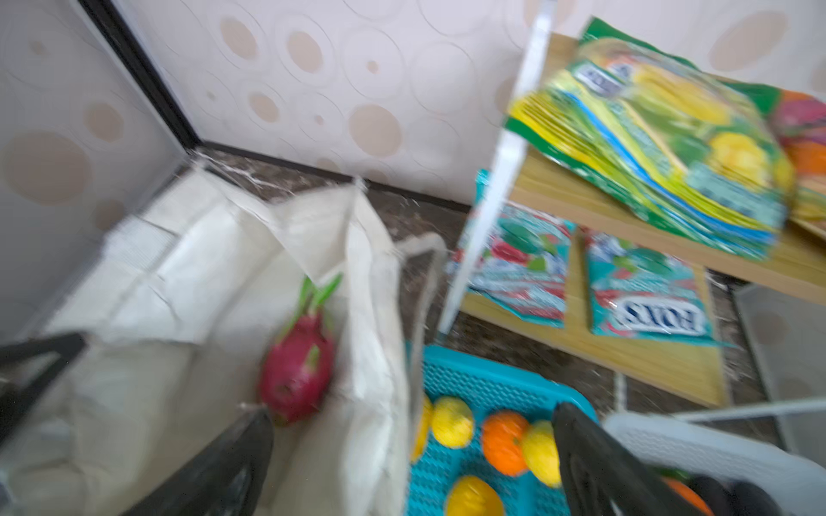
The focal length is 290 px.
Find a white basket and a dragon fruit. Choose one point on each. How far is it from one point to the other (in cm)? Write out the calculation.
White basket: pixel (672, 443), depth ≈ 33.6 cm
Dragon fruit: pixel (297, 371), depth ≈ 34.7 cm
Offset across the image ≈ 44.9 cm
Depth offset = 34.7 − 33.6 = 1.1 cm
Total distance = √(offset across the image² + depth offset²) = √(44.9² + 1.1²) = 44.9 cm
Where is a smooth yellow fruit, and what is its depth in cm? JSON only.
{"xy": [540, 454], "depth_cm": 31.0}
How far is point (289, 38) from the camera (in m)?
0.447
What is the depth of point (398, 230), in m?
0.557
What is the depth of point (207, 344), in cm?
34.6
